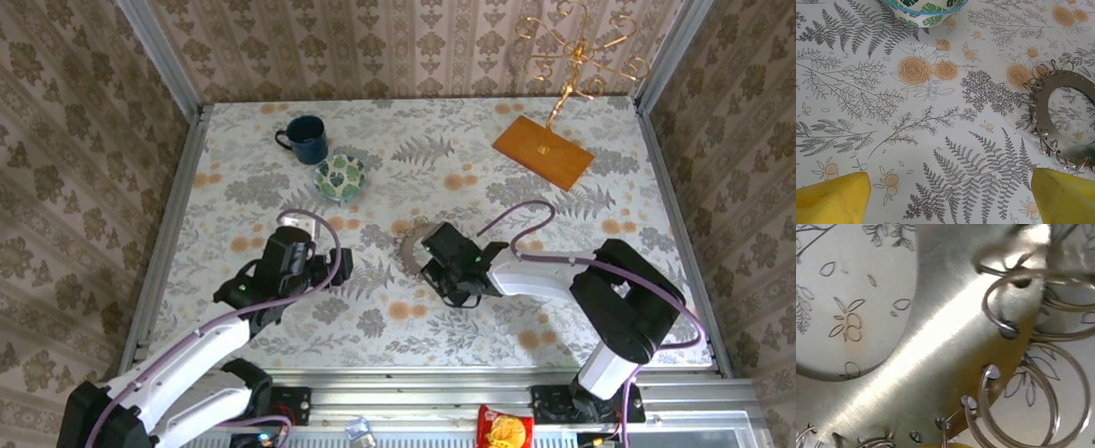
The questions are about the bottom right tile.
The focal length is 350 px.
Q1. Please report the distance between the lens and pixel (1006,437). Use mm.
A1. 85 mm

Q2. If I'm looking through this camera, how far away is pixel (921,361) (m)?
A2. 0.088 m

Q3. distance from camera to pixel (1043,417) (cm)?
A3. 8.2 cm

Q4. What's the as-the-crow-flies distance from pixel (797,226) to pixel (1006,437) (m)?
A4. 0.076 m

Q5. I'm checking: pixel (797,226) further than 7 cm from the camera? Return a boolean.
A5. True

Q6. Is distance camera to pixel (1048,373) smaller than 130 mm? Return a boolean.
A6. True

